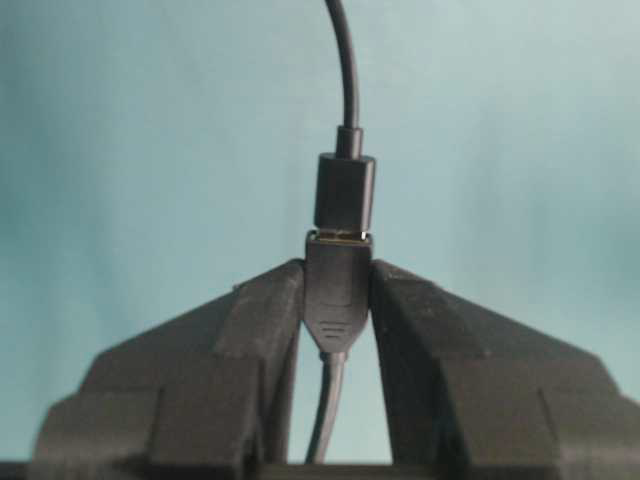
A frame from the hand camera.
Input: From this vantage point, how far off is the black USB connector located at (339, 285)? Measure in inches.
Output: Roughly 6.2 inches.
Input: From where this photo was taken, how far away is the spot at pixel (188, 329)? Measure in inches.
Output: Roughly 3.6 inches.
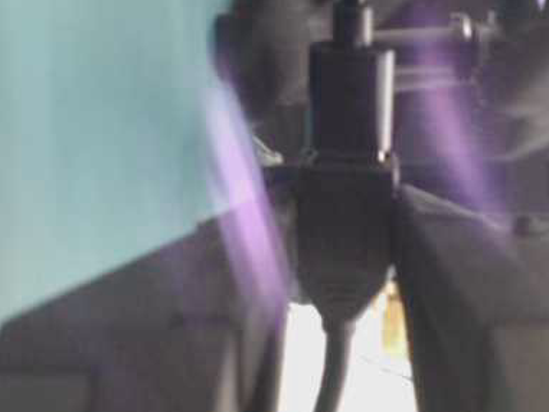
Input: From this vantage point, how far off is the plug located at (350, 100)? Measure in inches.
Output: Roughly 6.3 inches.
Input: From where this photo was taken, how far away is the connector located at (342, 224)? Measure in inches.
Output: Roughly 6.3 inches.
